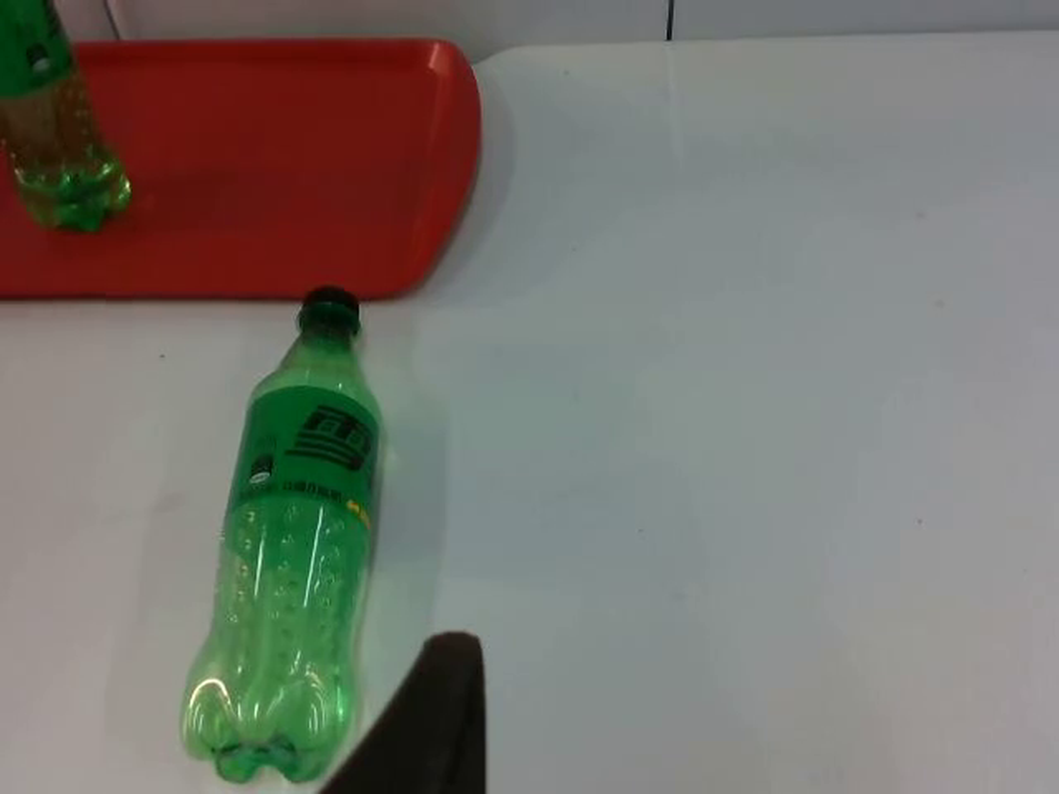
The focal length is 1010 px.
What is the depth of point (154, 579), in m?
0.46
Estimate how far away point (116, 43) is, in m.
0.73
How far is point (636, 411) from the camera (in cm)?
51.5
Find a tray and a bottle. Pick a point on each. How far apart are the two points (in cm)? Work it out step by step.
Tray: at (295, 166), depth ≈ 64.8 cm
Bottle: at (270, 698), depth ≈ 37.7 cm
Difference in the image plane ≈ 27.3 cm
Depth difference = 64.8 - 37.7 = 27.1 cm
Total distance = √(difference in the image plane² + depth difference²) = √(27.3² + 27.1²) = 38.5 cm
